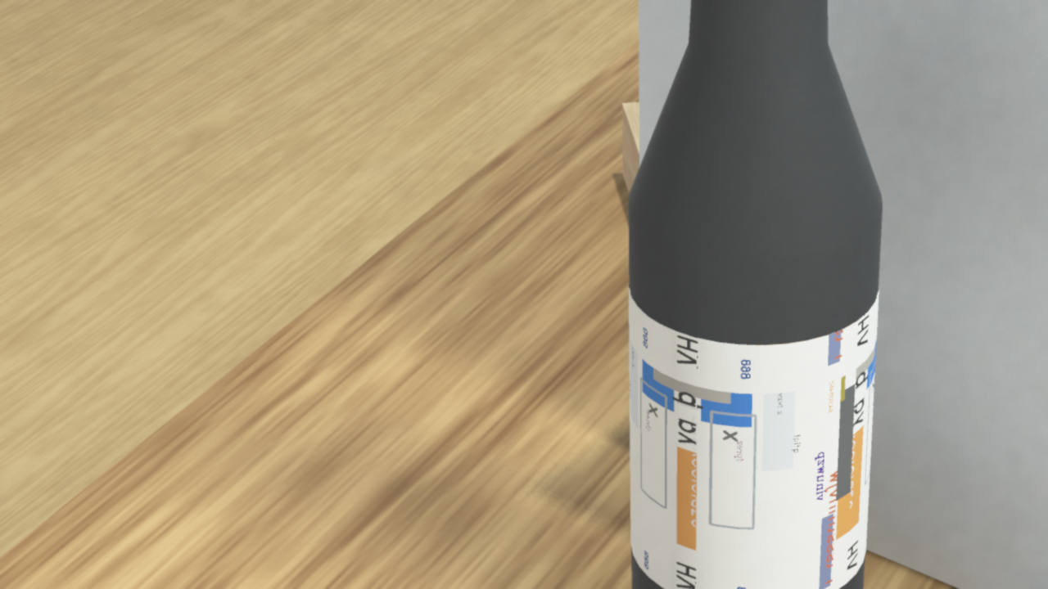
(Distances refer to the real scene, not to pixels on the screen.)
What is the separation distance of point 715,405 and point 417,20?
2.158 m

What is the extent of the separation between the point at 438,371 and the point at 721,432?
223mm

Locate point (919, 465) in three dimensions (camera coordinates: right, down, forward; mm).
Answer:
(108, 47, 628)

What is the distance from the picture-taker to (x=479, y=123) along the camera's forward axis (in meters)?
2.396

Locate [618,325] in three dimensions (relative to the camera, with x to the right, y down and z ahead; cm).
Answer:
(3.2, 1.1, 77.5)

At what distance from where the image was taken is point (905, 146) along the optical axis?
1.932 ft

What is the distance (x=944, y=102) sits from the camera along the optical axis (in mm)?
576

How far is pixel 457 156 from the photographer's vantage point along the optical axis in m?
2.326

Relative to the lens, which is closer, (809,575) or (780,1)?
(780,1)

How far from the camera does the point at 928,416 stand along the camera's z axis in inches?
24.36

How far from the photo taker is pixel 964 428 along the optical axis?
61.2cm

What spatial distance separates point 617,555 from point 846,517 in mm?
109

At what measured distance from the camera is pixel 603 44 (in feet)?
8.461

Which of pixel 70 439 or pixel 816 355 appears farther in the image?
pixel 70 439

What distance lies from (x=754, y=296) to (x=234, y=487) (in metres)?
0.228

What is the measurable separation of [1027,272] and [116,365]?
1.473m

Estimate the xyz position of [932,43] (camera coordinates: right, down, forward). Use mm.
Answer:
(102, -63, 571)

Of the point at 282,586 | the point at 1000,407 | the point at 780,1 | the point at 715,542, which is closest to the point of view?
the point at 780,1

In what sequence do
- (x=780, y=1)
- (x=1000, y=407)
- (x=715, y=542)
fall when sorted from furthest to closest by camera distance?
1. (x=1000, y=407)
2. (x=715, y=542)
3. (x=780, y=1)

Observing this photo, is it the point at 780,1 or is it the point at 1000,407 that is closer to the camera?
the point at 780,1

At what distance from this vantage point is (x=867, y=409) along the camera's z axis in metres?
0.557

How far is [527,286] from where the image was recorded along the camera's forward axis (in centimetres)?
80.1

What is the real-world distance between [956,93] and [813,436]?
97mm
